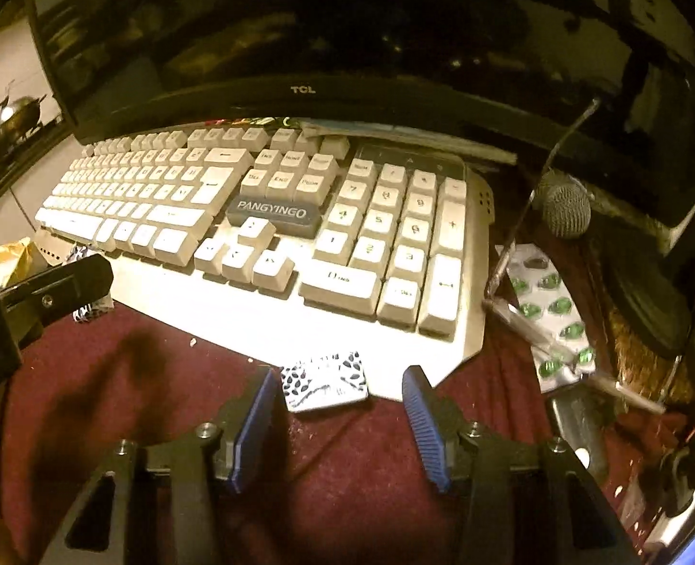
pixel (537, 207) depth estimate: 18.9 centimetres.
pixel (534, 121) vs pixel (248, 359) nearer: Pixel (248, 359).
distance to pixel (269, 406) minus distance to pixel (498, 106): -5.6 centimetres.
